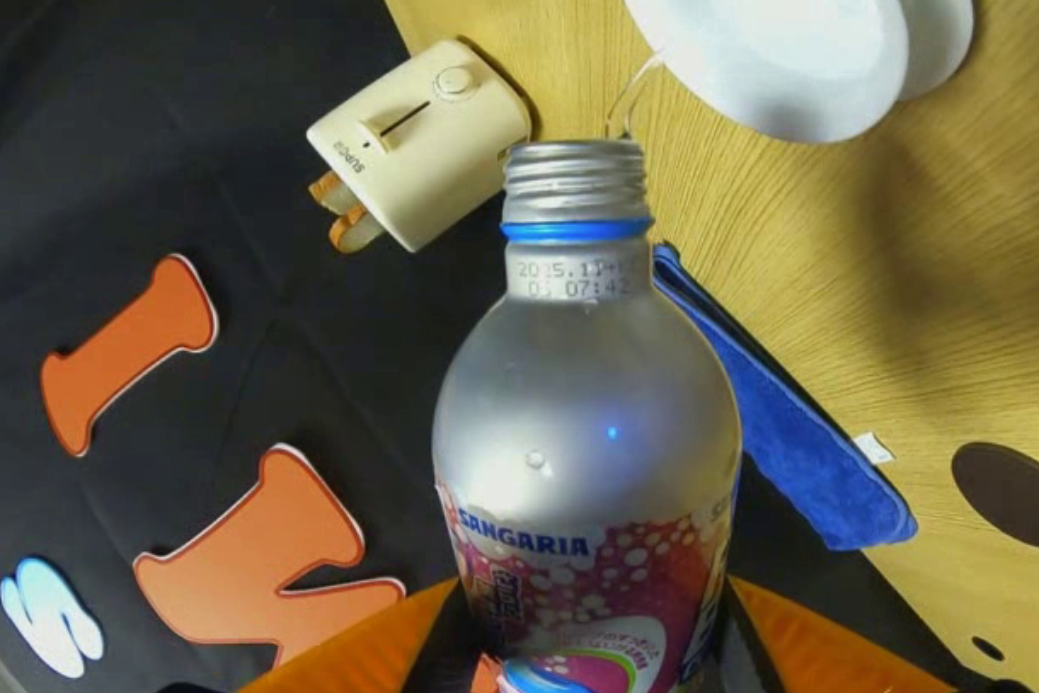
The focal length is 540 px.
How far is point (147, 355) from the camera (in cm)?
45.3
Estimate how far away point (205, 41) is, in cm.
38.8
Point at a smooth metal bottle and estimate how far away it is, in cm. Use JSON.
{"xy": [588, 433], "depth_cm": 8.6}
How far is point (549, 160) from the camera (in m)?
0.087
